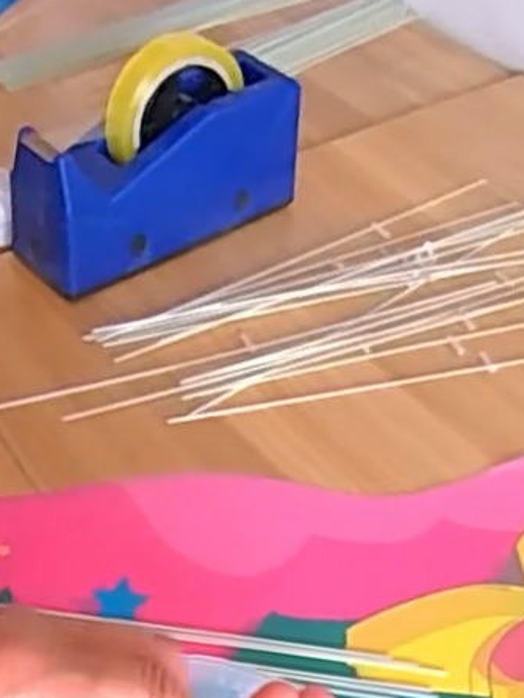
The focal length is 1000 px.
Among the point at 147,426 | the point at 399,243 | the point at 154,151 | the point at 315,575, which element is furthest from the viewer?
the point at 399,243

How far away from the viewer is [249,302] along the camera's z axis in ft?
2.210

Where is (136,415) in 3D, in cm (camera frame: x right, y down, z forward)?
(-7.3, 3.9, 58.6)

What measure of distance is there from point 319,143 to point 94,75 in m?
0.213

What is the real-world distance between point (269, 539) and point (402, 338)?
0.195m

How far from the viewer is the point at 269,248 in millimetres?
726

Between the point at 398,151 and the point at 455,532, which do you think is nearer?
the point at 455,532

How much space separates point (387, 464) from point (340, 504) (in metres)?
0.043

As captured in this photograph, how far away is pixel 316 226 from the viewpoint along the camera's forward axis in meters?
0.755

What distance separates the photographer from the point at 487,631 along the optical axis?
490 millimetres

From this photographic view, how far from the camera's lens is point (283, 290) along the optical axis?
68.6cm

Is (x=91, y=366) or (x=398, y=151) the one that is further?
(x=398, y=151)

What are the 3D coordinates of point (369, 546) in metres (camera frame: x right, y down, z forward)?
(0.058, 0.105, 0.527)

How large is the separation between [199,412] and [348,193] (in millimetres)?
273

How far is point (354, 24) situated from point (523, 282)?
42.9 cm

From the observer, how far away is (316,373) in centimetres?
62.8

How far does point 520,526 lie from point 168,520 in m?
0.193

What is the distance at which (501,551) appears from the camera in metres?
0.536

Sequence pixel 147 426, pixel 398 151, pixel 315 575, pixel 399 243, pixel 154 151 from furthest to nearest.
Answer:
pixel 398 151 > pixel 399 243 > pixel 154 151 > pixel 147 426 > pixel 315 575

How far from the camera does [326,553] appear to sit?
520 millimetres

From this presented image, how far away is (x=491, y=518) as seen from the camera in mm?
550

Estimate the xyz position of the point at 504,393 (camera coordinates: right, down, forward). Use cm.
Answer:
(15.1, 2.9, 62.9)

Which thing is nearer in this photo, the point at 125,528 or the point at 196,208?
the point at 125,528
